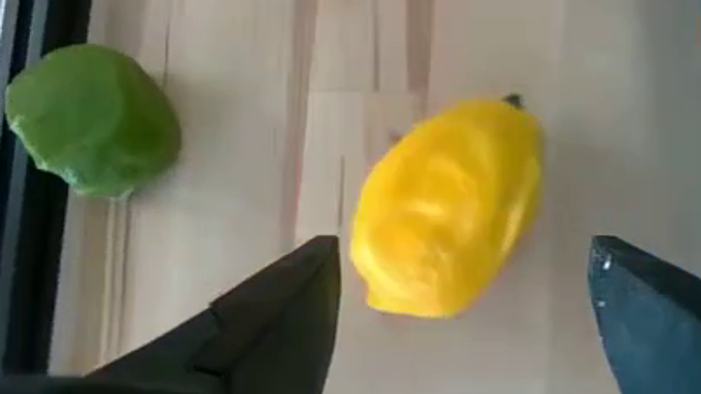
Would you say the green fruit near [89, 110] is left or right of the gripper? Answer: left
Quick one: in the hand's frame, is the green fruit near [89, 110] up or down from the tool line, and how far? (Unit: centimeters) Answer: up: 1.2 cm
I need to know whether the yellow toy lemon near [449, 197] is less than 2 cm from the hand's fingertips. Return a boolean. Answer: false
Can you tell how far the green fruit near [89, 110] is from the camera? (Unit: centimeters) Answer: 17.6 cm
